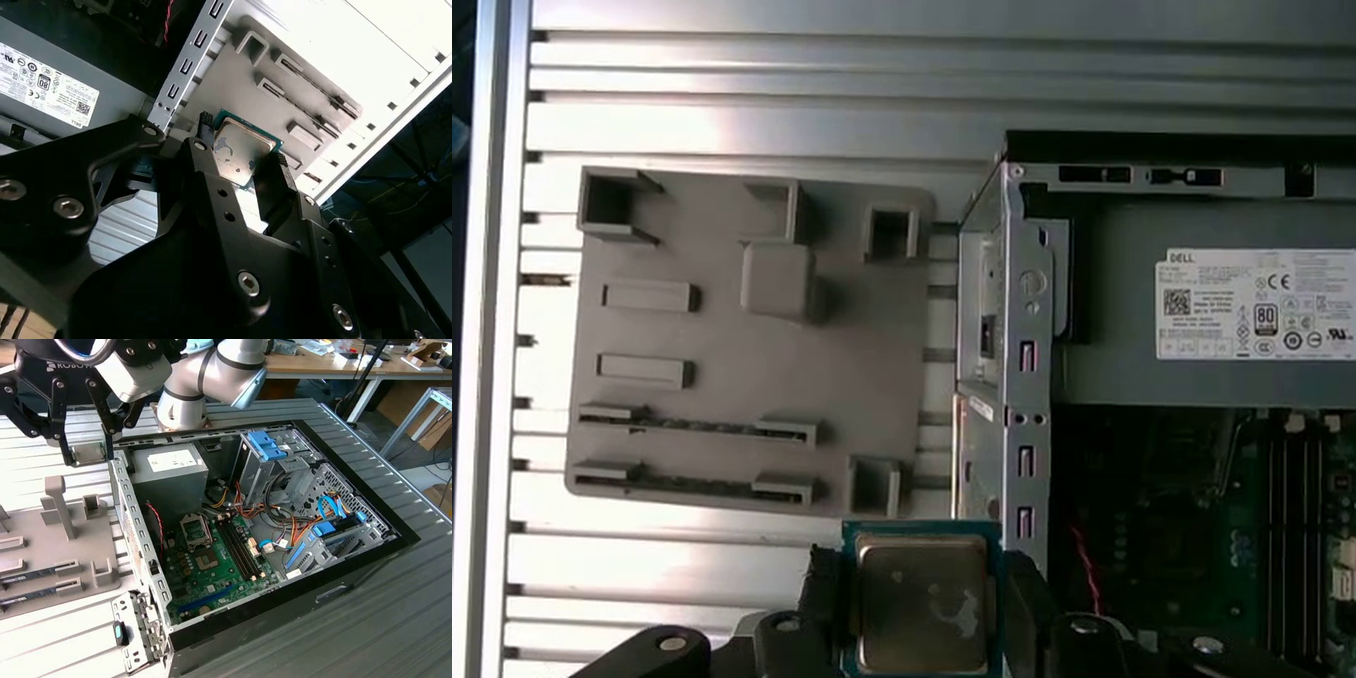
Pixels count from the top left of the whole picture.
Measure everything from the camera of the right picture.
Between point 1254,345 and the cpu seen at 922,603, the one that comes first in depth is the cpu seen at 922,603.
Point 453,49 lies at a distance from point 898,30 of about 121.4 cm.
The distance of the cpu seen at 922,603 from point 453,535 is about 39.0 cm.
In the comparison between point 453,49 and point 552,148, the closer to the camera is point 552,148.
